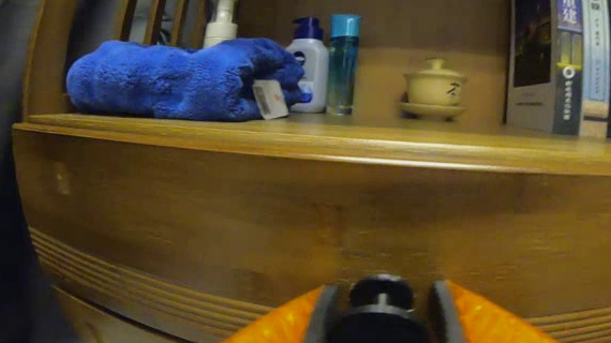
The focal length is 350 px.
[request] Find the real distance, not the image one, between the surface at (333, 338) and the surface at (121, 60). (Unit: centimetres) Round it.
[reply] approx. 25 cm
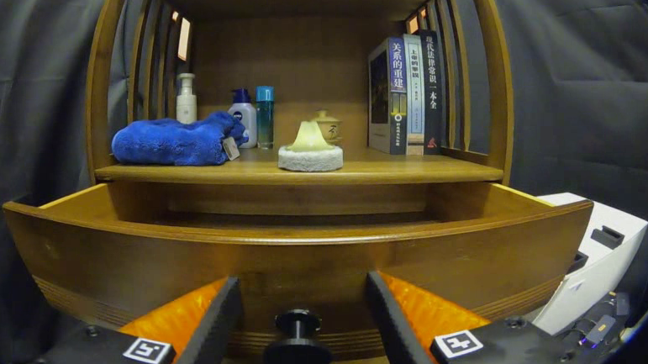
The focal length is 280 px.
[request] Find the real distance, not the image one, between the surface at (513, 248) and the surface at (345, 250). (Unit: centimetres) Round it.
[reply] approx. 14 cm
